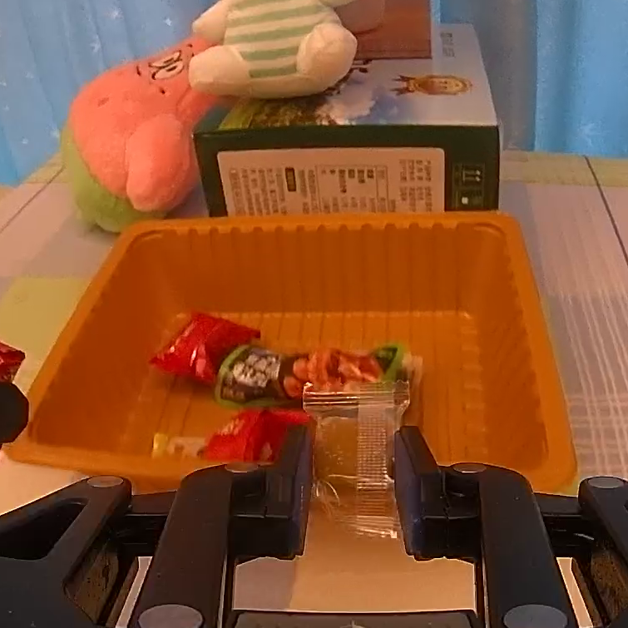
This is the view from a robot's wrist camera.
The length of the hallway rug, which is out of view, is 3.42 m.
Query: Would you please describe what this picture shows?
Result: A black gripper holds a clear plastic packet in front of an orange tray containing wrapped snacks, with plush toys and a box behind it on a table covered with a checked cloth.
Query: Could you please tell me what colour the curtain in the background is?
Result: Light blue
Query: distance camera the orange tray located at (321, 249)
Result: approx. 41.1 cm
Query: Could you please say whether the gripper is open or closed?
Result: Closed around a clear packet
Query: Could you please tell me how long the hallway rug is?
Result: The hallway rug is 3.42 m long.
